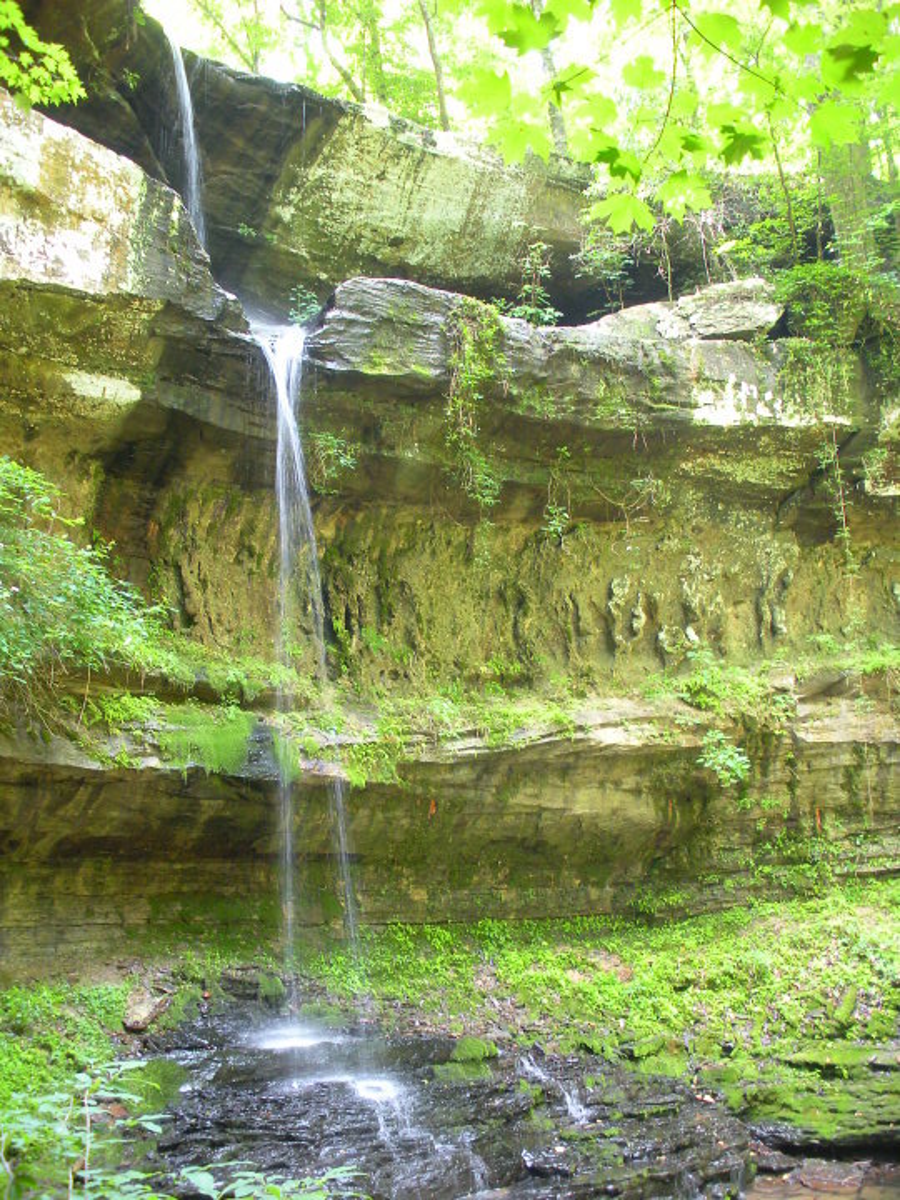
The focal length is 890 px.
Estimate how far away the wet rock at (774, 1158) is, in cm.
673.8
